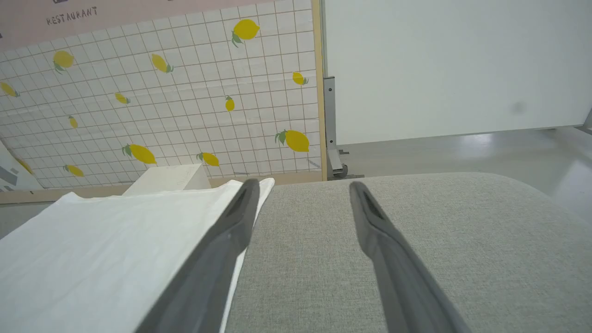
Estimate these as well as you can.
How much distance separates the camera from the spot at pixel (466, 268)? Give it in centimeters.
About 19.3 centimeters.
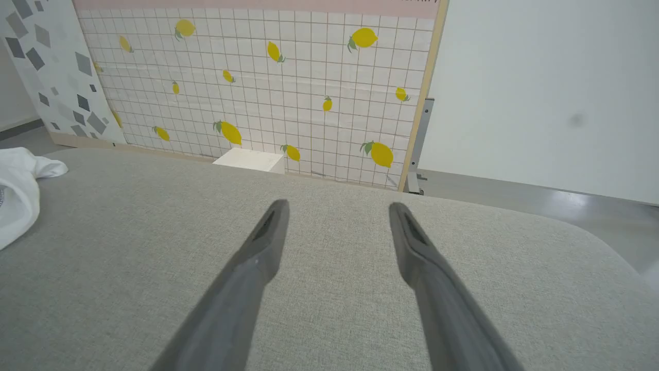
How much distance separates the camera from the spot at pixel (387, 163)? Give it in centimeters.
About 91.0 centimeters.
